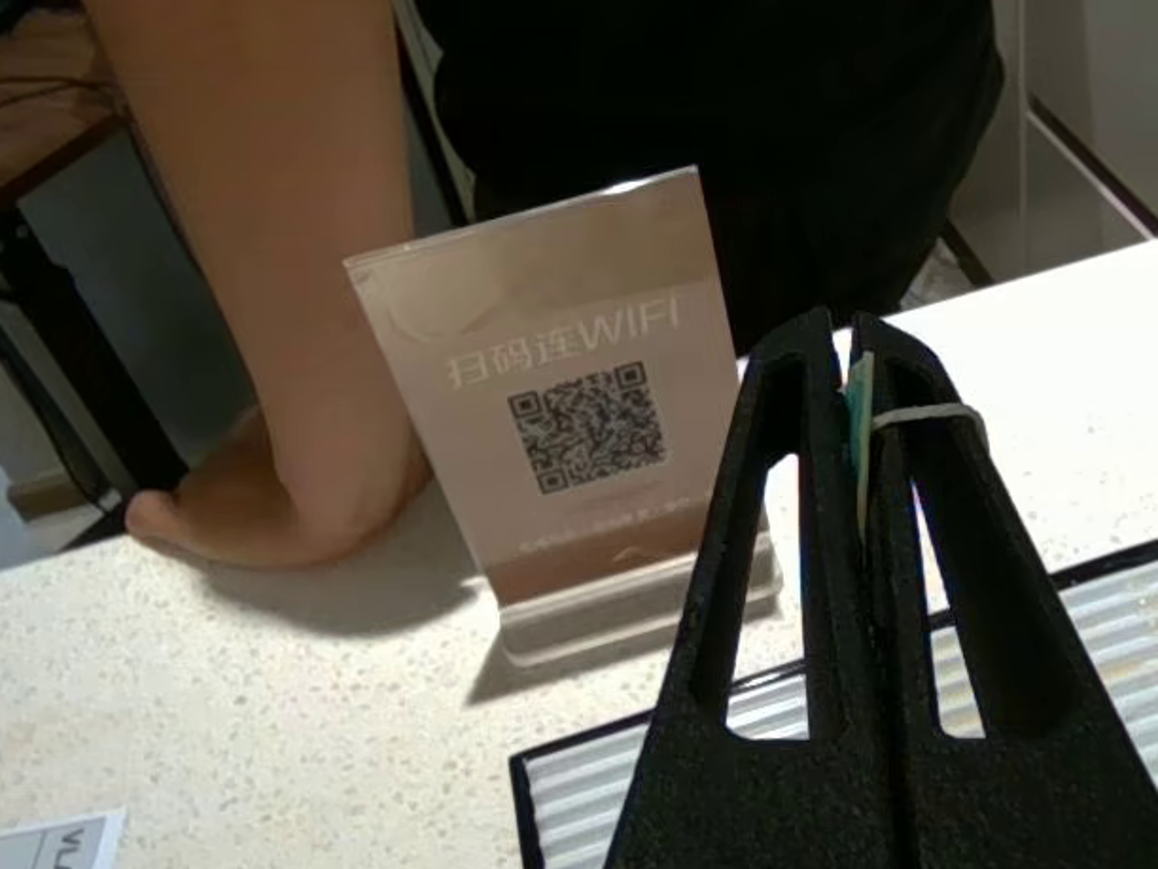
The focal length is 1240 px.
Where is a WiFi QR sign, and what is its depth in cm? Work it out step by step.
Pixel: (587, 421)
Endpoints: (522, 447), (655, 409)
Span in pixels = √((655 − 522)² + (447 − 409)²) = 138 px
Real span ≈ 4.4 cm
Distance = focal length × real span / span in pixels = 1240 × 4.4 / 138 = 39.5 cm
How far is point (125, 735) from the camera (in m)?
0.431
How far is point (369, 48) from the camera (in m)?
0.396
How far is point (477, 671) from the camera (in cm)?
42.9
